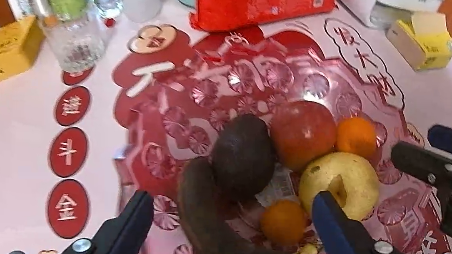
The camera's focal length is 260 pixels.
Input: Not the length, the width: how wide is the dark avocado @ x=243, y=160? No need to be exact. Say it as you would aloud.
Output: five centimetres
Input: Straight-line distance, the small orange @ x=357, y=136 to the yellow box @ x=424, y=42? No need to be exact. Say it as you would aloud.
Output: thirty-three centimetres
Input: How far is the small orange @ x=357, y=136 from me, looking through this camera? No need to be exact. Say it as you would aloud.
Output: twenty-two centimetres
